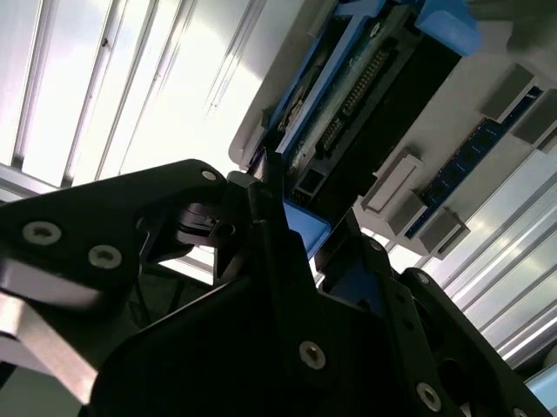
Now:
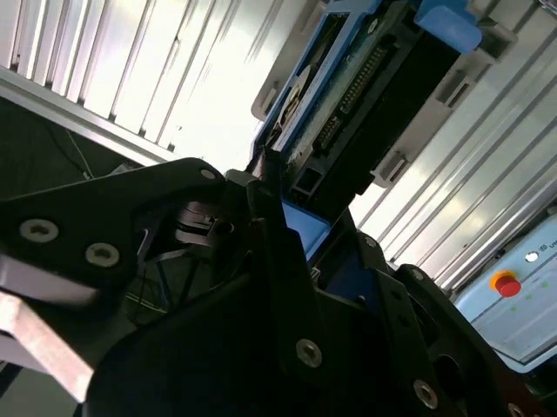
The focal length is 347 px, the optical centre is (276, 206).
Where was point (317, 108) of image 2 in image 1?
moved
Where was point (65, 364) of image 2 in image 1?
on the gripper
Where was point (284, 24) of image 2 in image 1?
[278, 17]
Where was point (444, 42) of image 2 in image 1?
on the gripper
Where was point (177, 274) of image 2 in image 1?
[161, 297]
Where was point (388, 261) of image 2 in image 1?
hidden
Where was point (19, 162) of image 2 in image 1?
out of view
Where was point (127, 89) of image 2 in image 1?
[37, 119]
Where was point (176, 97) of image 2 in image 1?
[114, 132]
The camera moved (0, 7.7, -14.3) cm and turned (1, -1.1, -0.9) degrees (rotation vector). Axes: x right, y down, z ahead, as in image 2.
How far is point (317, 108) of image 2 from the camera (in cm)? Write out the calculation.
Match in image 1: it moved, so can't triangulate
Depth by eye ≈ 14.1 cm
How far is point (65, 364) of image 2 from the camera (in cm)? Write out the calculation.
Match in image 1: it moves with the camera, so can't triangulate
Depth by eye ≈ 6.0 cm
